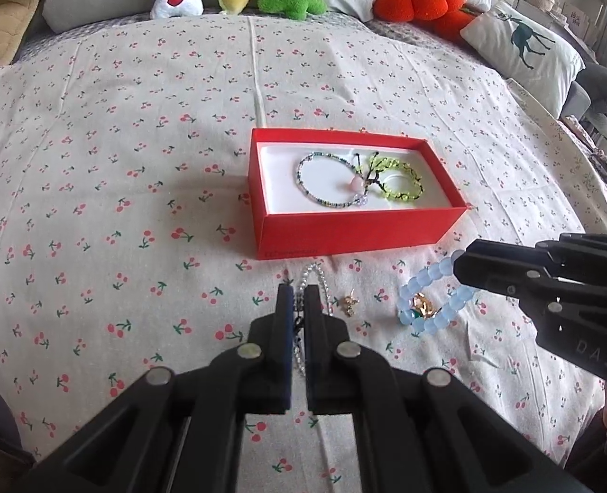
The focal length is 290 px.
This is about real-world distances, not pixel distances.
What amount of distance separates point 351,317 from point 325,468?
4.55 inches

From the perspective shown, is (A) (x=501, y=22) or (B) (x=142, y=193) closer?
(B) (x=142, y=193)

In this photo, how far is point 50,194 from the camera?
20.6 cm

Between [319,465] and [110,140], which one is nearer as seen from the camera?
[319,465]

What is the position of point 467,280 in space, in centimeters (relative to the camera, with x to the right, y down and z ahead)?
(9.0, 2.0, 14.1)

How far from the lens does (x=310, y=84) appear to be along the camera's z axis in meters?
0.36

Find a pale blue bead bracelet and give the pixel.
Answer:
(432, 297)

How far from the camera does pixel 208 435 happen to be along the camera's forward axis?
50 millimetres

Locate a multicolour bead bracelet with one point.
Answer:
(316, 175)

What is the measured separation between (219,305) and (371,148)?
0.641 ft

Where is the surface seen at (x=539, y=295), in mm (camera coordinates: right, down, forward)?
(102, 24, 95)

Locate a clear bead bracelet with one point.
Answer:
(316,272)

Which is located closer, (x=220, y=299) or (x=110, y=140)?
(x=220, y=299)

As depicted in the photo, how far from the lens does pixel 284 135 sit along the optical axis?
23.5cm

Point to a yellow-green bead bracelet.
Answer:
[403, 183]

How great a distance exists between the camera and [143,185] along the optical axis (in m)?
0.23

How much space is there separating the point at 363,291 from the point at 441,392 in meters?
0.17

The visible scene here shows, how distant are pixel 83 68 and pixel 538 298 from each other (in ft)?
1.81

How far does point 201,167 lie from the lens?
25.4 centimetres

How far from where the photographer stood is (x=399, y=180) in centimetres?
25.7

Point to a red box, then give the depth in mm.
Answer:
[347,230], 213 mm

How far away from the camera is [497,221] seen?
0.30 metres
